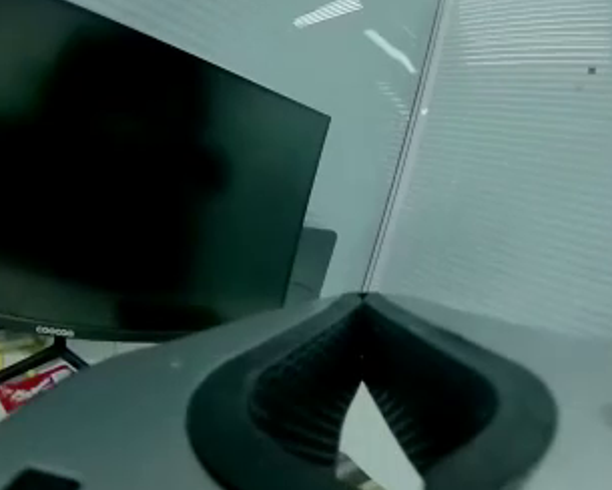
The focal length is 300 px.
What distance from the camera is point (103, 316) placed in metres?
0.344

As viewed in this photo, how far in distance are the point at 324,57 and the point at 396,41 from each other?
0.276m

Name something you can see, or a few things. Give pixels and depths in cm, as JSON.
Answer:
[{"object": "large dark monitor", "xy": [69, 157], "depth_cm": 27.4}]

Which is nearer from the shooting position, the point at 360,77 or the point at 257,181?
the point at 257,181

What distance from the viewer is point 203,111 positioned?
1.095 feet

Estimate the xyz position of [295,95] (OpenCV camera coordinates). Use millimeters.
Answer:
(-27, -306, 576)

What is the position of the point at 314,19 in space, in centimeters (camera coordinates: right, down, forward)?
(0.5, -47.3, 52.4)

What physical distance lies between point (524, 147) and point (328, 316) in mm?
745

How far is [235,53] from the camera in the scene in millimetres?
473

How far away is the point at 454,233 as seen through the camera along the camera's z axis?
738 millimetres

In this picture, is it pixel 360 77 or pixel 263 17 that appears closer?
pixel 263 17

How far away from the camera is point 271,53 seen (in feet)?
1.673

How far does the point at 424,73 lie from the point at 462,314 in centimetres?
70.9

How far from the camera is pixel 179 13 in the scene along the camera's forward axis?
0.391 metres

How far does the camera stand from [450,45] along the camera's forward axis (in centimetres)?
71.9

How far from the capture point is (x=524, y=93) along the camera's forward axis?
1.875 ft

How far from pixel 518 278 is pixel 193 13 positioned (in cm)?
86.0

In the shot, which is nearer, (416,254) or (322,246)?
(322,246)
